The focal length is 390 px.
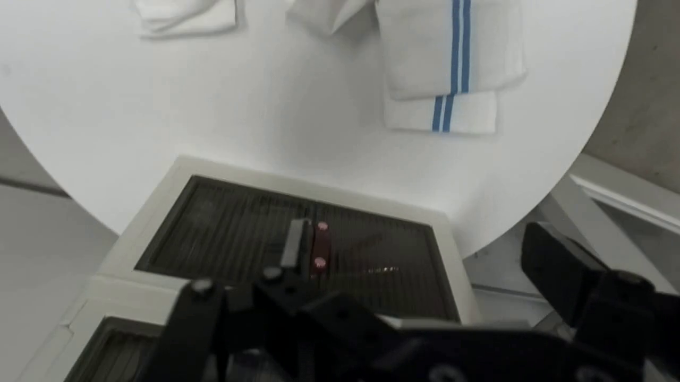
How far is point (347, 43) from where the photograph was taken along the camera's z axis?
21.29 inches

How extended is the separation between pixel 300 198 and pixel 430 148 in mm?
224

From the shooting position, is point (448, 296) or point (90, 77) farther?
point (90, 77)

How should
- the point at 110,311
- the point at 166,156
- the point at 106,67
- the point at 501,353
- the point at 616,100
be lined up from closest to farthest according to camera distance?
the point at 501,353 → the point at 110,311 → the point at 106,67 → the point at 166,156 → the point at 616,100

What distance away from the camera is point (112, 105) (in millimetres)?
600

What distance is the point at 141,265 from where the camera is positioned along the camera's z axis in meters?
0.458

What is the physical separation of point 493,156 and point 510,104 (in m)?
0.089

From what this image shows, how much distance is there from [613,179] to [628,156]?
10.07 inches

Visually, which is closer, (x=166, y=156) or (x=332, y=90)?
(x=332, y=90)

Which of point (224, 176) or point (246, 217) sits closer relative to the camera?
point (246, 217)

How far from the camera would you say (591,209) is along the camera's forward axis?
92.2cm

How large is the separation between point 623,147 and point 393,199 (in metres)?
1.279

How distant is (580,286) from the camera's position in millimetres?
126

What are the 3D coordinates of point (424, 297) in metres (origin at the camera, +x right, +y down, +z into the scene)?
(0.109, 0.137, 0.506)

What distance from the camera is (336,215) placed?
0.618 metres

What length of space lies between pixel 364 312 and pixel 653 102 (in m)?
1.745

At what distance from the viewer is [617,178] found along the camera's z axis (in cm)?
136.8

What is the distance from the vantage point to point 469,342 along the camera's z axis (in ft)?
0.301

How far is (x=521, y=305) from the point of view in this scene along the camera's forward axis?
1.029 meters

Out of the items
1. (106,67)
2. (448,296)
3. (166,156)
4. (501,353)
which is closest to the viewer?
(501,353)

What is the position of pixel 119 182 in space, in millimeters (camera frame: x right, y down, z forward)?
(-385, -17, 682)

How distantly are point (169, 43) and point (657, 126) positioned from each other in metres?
1.671

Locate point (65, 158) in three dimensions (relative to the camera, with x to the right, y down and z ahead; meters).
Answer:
(-0.463, -0.057, 0.657)
